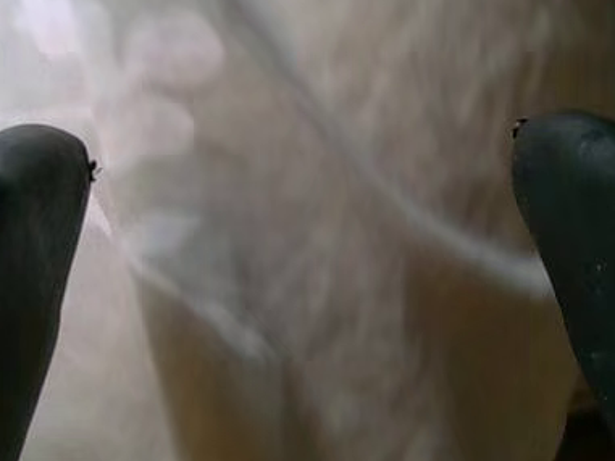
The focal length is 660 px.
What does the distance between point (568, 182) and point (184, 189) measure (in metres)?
0.072

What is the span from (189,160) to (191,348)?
0.037 meters

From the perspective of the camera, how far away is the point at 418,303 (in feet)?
0.419

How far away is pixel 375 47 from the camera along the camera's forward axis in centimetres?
13.6

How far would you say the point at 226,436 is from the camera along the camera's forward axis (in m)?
0.118

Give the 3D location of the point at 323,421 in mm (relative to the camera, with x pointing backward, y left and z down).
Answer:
(-122, -3, 36)

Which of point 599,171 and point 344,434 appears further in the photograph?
point 344,434

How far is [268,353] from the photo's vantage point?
122mm

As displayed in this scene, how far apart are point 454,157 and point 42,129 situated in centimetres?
8.0

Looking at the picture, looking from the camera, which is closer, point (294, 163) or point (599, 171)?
point (599, 171)

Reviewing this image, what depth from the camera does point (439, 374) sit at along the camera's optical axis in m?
0.129

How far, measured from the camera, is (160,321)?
121 millimetres

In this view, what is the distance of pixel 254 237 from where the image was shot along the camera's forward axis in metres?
0.125

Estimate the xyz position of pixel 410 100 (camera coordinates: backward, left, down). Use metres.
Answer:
(-0.134, -0.021, -0.027)

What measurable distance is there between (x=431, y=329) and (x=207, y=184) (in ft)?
0.173

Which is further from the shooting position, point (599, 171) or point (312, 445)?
point (312, 445)

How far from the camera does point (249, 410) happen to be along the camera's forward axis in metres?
0.119

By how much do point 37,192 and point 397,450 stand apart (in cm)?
8.5

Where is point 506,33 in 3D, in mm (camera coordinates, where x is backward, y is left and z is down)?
(-139, -43, -43)

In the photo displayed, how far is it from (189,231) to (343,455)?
5.2 centimetres

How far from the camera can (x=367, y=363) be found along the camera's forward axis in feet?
0.414
